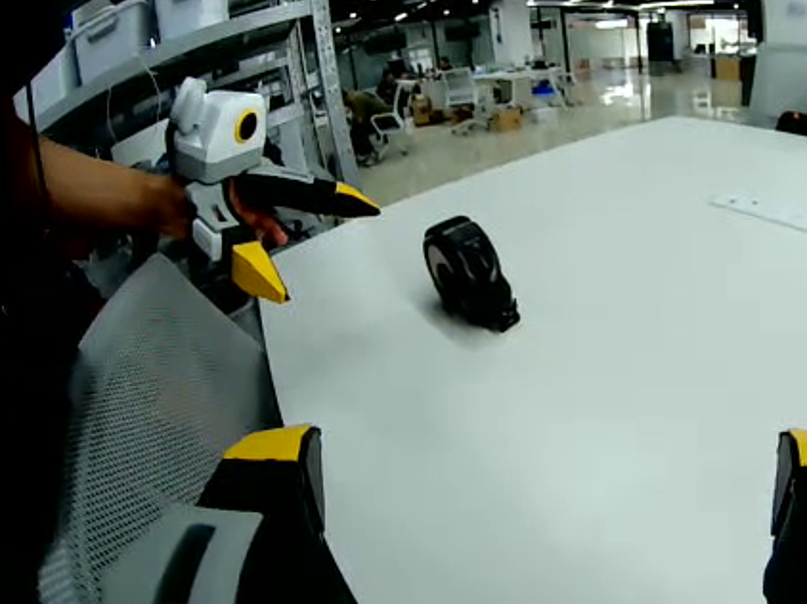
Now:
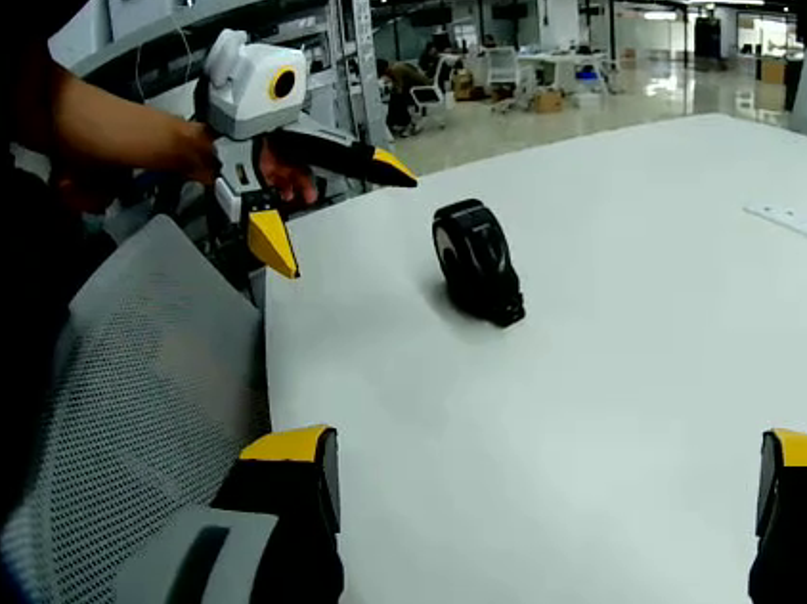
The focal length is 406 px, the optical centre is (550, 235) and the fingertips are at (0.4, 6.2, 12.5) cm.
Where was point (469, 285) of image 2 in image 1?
[463, 296]
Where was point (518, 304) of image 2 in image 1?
[512, 309]
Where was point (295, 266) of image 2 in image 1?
[285, 293]
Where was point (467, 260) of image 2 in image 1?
[462, 272]
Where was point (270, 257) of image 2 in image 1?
[260, 287]
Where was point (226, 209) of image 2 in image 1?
[206, 248]
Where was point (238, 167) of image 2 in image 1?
[213, 207]
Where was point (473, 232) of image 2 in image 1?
[465, 245]
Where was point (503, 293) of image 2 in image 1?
[497, 300]
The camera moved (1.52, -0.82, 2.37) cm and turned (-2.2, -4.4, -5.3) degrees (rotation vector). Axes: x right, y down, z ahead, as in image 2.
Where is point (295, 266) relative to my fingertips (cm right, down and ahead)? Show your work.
Same point in image 1: (285, 293)
Lens distortion: too large to triangulate
Depth by eye ≈ 20.3 cm
Right of the camera ≈ -14.9 cm
Down from the camera ≈ 1.8 cm
From the fingertips = (right, down, depth) - fingertips = (-14.9, 1.8, 20.3) - (0.4, 6.2, 12.5) = (-15.3, -4.4, 7.8) cm
Between the fingers? no
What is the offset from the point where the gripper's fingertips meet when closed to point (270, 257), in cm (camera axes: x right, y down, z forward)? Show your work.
Same point in image 1: (260, 287)
Lens distortion: too large to triangulate
Depth by eye ≈ 20.4 cm
Right of the camera ≈ -17.0 cm
Down from the camera ≈ 1.3 cm
From the fingertips = (right, down, depth) - fingertips = (-17.0, 1.3, 20.4) - (0.4, 6.2, 12.5) = (-17.4, -4.9, 7.9) cm
Between the fingers? no
